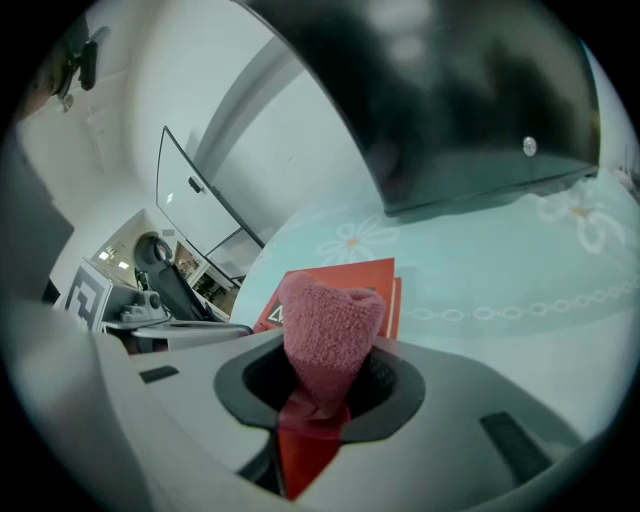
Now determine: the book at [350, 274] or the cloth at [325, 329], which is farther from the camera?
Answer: the book
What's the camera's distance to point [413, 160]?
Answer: 14.2 cm
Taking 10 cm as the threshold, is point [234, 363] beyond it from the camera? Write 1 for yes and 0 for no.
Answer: 0
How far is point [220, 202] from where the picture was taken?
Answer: 79.6 cm
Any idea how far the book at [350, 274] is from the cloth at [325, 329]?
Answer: 10.3 cm
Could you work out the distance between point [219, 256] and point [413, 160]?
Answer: 257.9 cm
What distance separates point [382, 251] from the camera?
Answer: 20.4 cm
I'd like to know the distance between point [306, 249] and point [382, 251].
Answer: 18.4 cm
